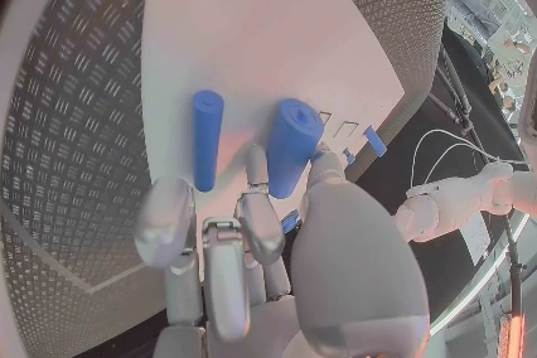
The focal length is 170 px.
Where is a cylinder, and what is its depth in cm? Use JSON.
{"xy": [208, 107], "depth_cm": 6.4}
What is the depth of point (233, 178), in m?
0.136
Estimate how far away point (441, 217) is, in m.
0.298
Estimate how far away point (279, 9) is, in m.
0.061
